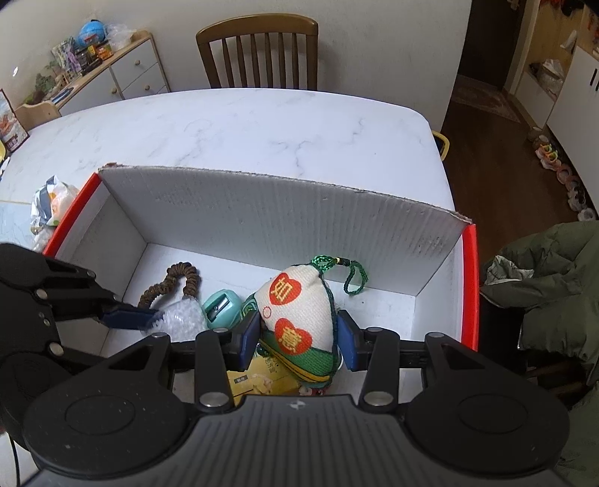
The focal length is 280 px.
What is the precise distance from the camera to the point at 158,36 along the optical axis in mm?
848

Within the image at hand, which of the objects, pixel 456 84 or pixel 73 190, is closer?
pixel 73 190

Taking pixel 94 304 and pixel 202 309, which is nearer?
pixel 94 304

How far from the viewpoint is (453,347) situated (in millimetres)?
76

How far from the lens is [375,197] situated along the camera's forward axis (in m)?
0.146

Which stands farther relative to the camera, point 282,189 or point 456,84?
point 456,84

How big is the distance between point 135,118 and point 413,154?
1.578 feet

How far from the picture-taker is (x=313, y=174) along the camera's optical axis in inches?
12.02

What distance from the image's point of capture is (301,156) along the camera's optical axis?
32.3cm

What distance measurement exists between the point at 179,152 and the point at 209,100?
14.1 cm

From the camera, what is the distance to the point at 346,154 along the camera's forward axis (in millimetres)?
321

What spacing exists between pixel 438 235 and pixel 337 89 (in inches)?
43.09

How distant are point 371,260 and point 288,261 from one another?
6.8cm

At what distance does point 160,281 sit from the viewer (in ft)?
0.807

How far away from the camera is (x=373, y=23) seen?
736mm

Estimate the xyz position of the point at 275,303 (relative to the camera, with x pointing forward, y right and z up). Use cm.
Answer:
(13.9, -1.0, -2.7)

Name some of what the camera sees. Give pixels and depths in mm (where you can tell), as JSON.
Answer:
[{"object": "crumpled wrapper", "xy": [51, 200]}, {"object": "green jacket", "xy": [550, 292]}, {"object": "marble table", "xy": [262, 127], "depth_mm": 359}, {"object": "embroidered sachet", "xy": [300, 315], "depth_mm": 131}, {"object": "wooden chair", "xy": [259, 25], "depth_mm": 734}]

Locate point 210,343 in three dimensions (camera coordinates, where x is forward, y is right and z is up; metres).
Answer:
(0.084, -0.028, -0.030)
